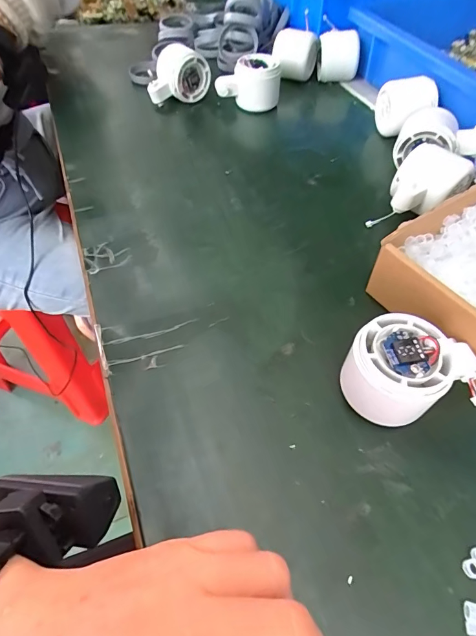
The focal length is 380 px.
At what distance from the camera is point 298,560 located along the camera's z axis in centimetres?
20.4

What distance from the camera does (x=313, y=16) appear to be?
546 millimetres

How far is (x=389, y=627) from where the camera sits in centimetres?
18.7

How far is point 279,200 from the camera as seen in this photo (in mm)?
402

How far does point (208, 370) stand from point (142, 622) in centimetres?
15.3

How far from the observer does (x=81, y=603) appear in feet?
0.47

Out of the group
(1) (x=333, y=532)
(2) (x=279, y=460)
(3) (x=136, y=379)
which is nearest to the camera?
(1) (x=333, y=532)

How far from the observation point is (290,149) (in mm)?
455

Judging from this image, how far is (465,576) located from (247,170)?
1.307 ft

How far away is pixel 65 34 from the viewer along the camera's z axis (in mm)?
675

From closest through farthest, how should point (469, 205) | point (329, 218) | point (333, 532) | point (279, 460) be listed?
1. point (333, 532)
2. point (279, 460)
3. point (469, 205)
4. point (329, 218)

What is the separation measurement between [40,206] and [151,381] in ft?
1.71

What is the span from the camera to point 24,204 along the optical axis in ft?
2.00

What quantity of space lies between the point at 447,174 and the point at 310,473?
28.1 centimetres

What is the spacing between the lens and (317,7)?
1.766ft

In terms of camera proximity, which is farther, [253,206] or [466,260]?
[253,206]

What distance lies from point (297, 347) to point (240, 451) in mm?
89

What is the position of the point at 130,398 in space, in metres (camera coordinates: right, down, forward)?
(-0.072, 0.054, 0.256)

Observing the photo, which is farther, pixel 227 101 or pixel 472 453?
pixel 227 101

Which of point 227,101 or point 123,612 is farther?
point 227,101

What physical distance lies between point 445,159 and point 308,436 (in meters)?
0.27

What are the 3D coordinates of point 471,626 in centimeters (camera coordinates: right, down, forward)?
(11.4, 15.1, 18.6)

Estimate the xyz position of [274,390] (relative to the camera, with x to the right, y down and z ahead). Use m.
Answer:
(0.025, 0.050, 0.261)
